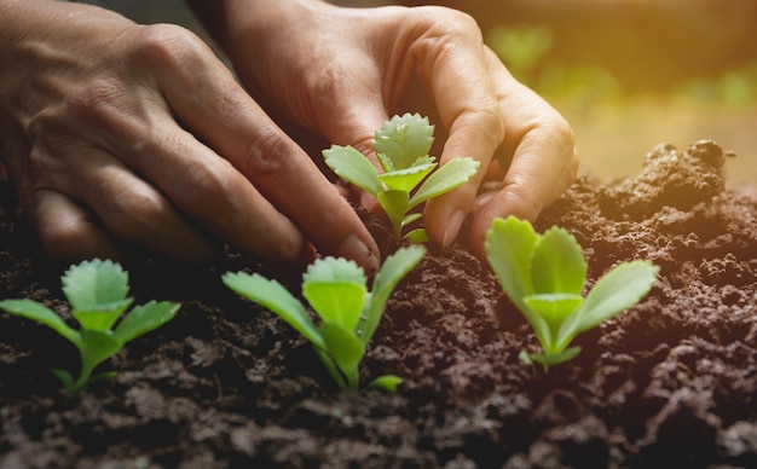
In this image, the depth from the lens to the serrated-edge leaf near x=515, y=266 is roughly 364 millimeters.
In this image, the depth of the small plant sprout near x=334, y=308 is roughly 351 millimeters.
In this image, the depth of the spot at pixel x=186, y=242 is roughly 417 millimeters.
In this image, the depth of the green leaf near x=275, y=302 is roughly 344 millimeters.
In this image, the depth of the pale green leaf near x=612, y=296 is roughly 349 millimeters.
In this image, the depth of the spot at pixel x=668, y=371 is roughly 365 millimeters.
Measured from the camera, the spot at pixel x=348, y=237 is 422 millimeters away.
